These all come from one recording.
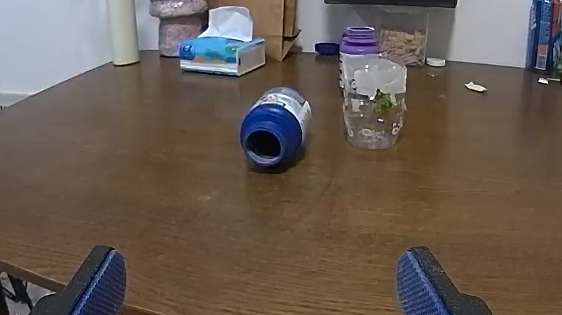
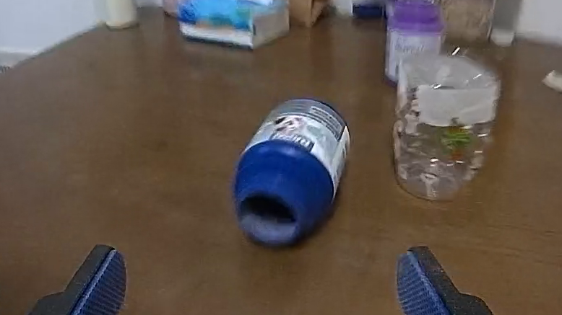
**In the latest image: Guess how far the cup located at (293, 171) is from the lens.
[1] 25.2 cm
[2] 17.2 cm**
1

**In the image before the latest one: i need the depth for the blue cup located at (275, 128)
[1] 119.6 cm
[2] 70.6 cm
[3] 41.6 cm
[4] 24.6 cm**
3

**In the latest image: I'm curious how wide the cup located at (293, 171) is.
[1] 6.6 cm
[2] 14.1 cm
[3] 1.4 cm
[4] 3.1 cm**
1

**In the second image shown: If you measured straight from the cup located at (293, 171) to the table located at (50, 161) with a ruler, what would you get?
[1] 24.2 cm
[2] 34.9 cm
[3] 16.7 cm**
1

